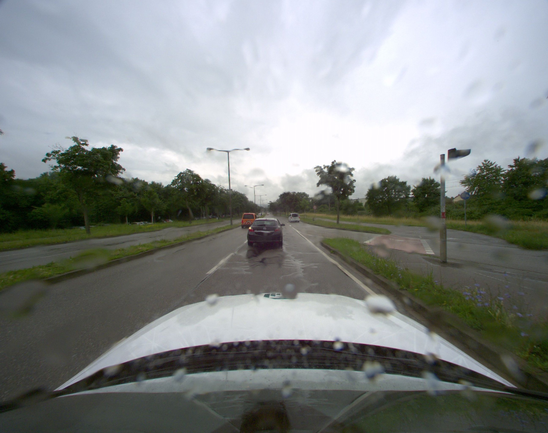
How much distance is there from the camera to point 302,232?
1851cm

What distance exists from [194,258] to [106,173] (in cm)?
1850

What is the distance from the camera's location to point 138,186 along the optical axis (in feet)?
230

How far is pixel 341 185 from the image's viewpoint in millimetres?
24801

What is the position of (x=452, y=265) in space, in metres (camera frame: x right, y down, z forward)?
(4.98, 1.40, 5.85)

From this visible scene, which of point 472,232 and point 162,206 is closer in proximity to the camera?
point 472,232

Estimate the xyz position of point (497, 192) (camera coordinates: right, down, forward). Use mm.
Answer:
(40105, -4187, 37503)

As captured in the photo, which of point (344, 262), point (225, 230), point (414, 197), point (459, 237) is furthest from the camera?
point (414, 197)

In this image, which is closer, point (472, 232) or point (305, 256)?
point (305, 256)

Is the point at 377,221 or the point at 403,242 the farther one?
the point at 377,221

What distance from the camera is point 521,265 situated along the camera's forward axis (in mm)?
6063

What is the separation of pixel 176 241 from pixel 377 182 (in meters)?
57.4

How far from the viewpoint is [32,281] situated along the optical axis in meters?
4.55

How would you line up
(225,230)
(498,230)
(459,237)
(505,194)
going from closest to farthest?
1. (459,237)
2. (498,230)
3. (225,230)
4. (505,194)

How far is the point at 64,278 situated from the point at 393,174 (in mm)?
63959

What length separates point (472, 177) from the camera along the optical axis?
4194cm

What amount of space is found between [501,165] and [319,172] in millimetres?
39736

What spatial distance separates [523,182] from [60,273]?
54854 mm

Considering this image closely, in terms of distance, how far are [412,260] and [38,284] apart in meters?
9.69

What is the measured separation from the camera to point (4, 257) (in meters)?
10.1

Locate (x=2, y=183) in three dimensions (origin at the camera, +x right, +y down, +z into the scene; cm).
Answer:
(-4241, -480, 3158)

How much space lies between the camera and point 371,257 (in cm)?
596

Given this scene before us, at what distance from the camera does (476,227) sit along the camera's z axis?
1497 cm
